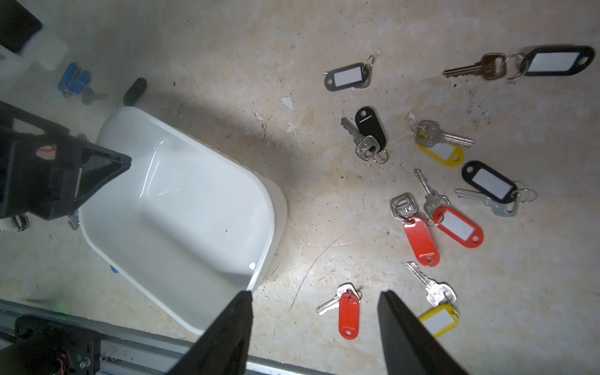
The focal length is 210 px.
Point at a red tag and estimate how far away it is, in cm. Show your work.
Pixel: (453, 223)
Edges: (451, 237), (465, 217)
Span in the image = √((465 − 451)² + (237 − 217)²) = 24 px
Actual span ≈ 2.3 cm
Depth = focal length × actual span / span in the image = 210 × 2.3 / 24 = 20.1 cm
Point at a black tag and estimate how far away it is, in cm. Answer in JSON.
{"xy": [480, 176], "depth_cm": 20.1}
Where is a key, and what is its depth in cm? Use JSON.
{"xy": [490, 68], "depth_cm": 20.1}
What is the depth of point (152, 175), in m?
0.305
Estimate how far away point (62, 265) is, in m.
0.364
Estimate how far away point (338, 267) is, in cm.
23.7
